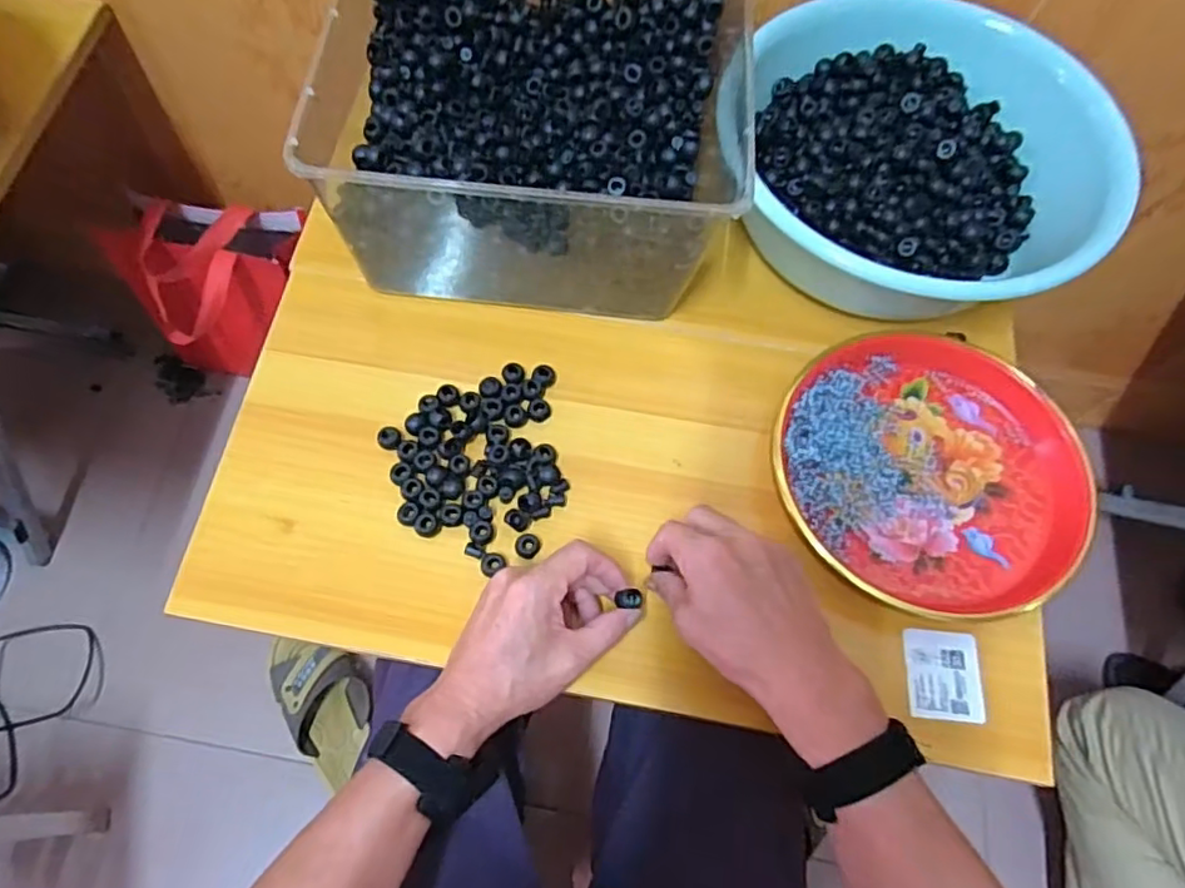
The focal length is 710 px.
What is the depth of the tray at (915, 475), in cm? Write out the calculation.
Edge pixels: (775, 479), (1095, 481)
True size ≈ 23.7 cm
Size in the image = √((1095 − 775)² + (481 − 479)²) = 320 px
Distance from the camera = focal length × true size ÷ size in the image = 710 × 23.7 ÷ 320 = 52.6 cm
